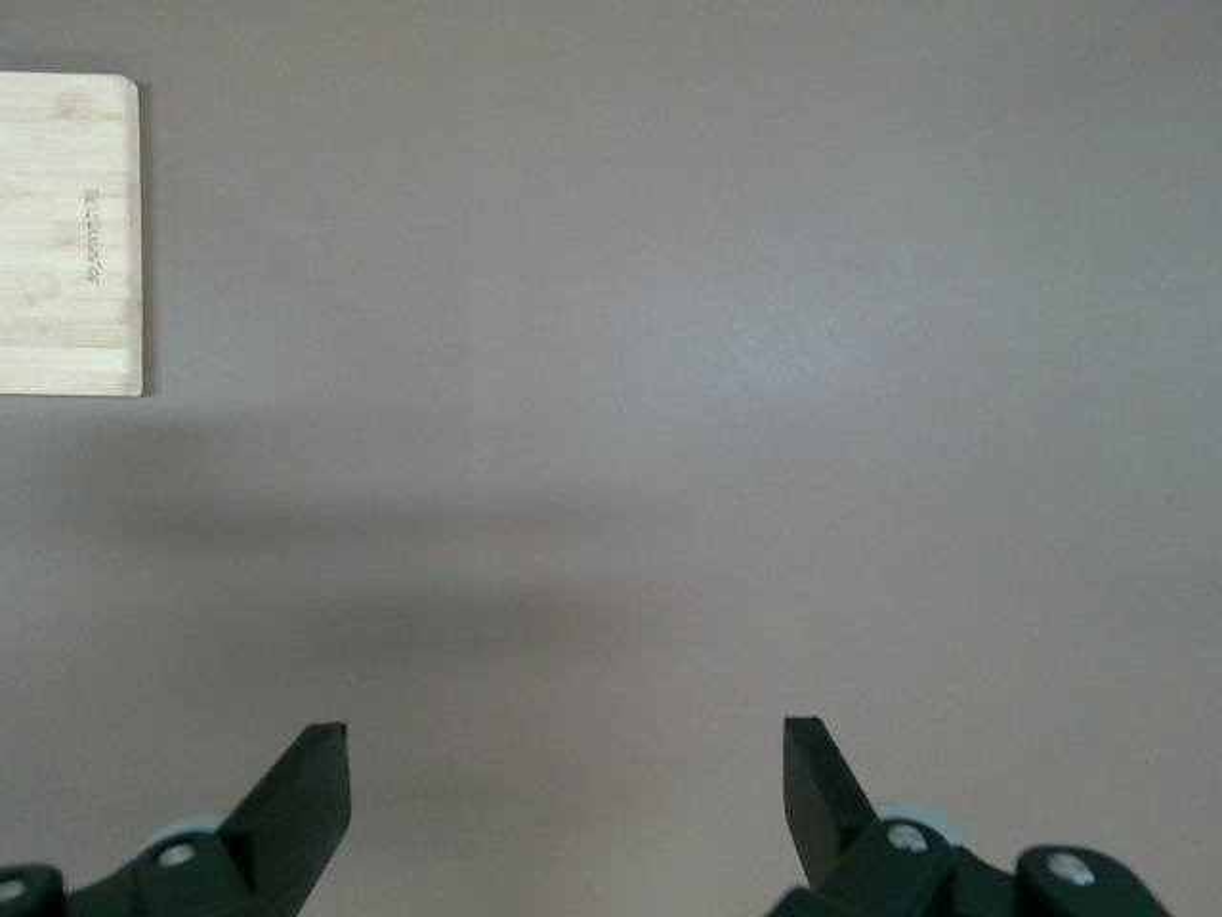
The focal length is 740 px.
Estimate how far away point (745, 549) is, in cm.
57.5
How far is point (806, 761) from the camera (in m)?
0.133
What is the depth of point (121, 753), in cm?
59.7
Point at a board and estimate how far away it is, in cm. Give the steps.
Pixel: (69, 125)
Edges: (71, 75), (71, 394)
Apparent size = 394 - 75 = 319 px
True size: about 23.9 cm
Depth = focal length * true size / apparent size = 740 * 23.9 / 319 = 55.4 cm
